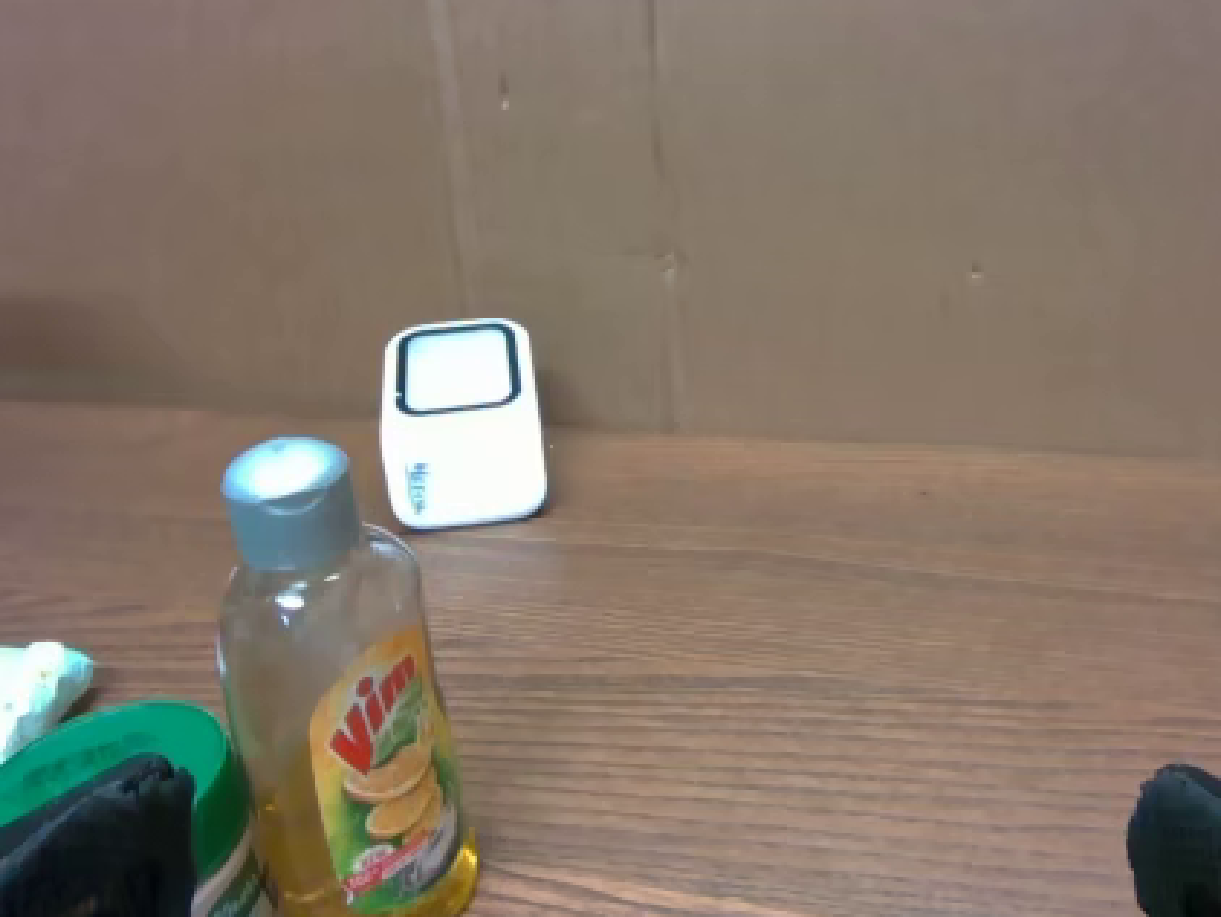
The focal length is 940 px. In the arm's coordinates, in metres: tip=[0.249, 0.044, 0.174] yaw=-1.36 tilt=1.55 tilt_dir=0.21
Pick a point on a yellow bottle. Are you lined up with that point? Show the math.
Yellow bottle: at (325, 646)
Going straight down, the gripper lands: below the image
Offset right in the image: about -0.097 m
Offset up in the image: about 0.128 m
Image right, in the arm's axes = (cos(yaw), sin(yaw)) = (cos(-1.36), sin(-1.36)) = (0.209, -0.978)
Image up, in the arm's axes = (-sin(yaw), cos(yaw)) = (0.978, 0.209)
Move = offset right * image right + offset up * image up = -0.097 * (0.209, -0.978) + 0.128 * (0.978, 0.209) = (0.105, 0.122) m
Goal = tip + move = (0.249, 0.044) + (0.105, 0.122) = (0.354, 0.166) m
Length of the move = sqrt(0.105^2 + 0.122^2) = 0.161 m
Lined up (within 0.02 m)? 0.161 >= 0.02, so no
